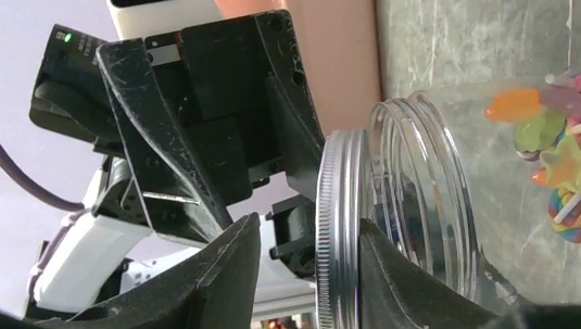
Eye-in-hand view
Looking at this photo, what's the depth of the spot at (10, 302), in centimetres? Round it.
Roughly 93 cm.

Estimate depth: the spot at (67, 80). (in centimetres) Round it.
Roughly 30 cm.

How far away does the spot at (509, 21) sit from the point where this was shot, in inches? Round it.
Roughly 10 in.

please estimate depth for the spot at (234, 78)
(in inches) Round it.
Roughly 10 in.

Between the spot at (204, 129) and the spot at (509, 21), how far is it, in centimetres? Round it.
Roughly 18 cm.

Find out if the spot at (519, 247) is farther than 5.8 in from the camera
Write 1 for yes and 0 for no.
1

